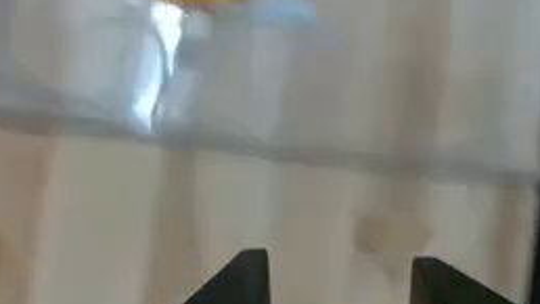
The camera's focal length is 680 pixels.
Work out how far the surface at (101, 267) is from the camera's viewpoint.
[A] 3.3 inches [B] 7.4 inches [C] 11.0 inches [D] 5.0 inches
C
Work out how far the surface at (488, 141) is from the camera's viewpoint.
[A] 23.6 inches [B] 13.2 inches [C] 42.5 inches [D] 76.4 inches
B
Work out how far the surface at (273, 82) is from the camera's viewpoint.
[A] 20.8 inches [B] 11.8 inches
B
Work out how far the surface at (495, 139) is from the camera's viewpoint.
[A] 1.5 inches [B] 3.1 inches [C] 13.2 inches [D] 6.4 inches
C
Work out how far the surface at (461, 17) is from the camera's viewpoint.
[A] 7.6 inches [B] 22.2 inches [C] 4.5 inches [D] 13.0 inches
D
